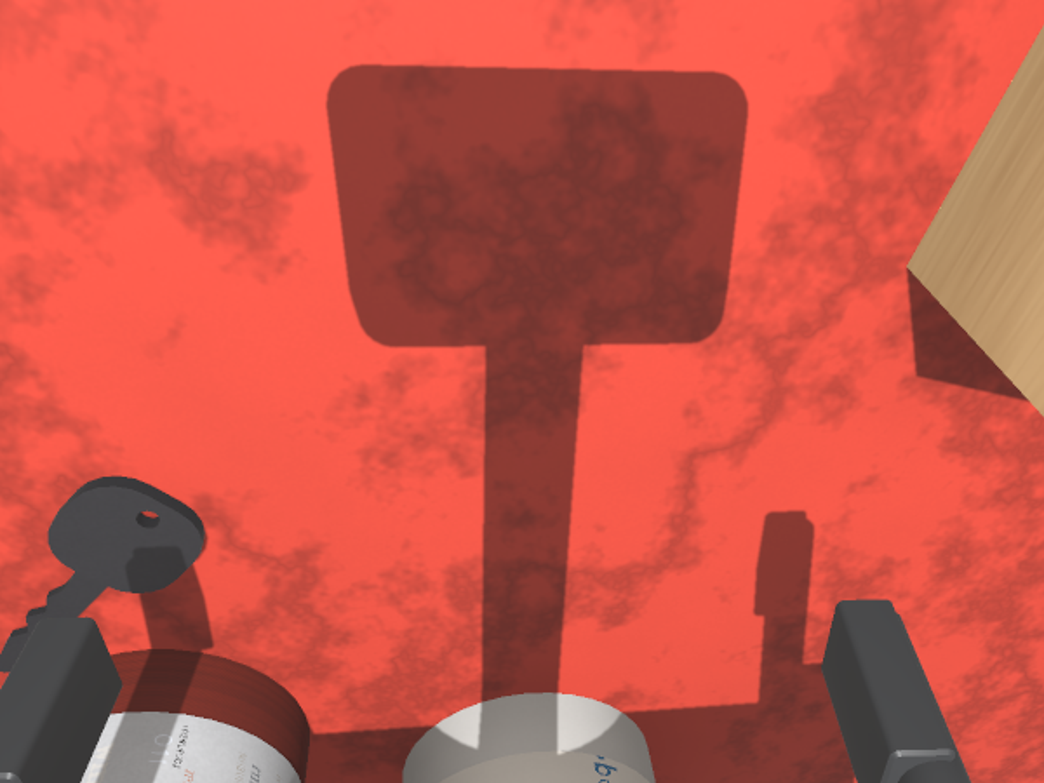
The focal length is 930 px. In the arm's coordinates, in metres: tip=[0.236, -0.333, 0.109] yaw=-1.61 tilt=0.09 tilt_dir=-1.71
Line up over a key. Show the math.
Key: pixel (113, 548)
Going straight down, the gripper lands at: (462, 475)
Gap right in the picture ≈ -0.063 m
Gap up in the picture ≈ -0.008 m
Picture right, in the arm's axes = (cos(yaw), sin(yaw)) = (cos(-1.61), sin(-1.61)) = (-0.039, -0.999)
Picture up, in the arm's axes = (-sin(yaw), cos(yaw)) = (0.999, -0.039)
Move = gap right × picture right + gap up × picture up = -0.063 × (-0.039, -0.999) + (-0.008) × (0.999, -0.039) = (-0.006, 0.063) m
Target = tip + move = (0.236, -0.333) + (-0.006, 0.063) = (0.230, -0.270) m
Distance to move = √((-0.006)² + 0.063²) = 0.063 m
Lined up to begin with (within 0.02 m)? 0.063 ≥ 0.02, so no
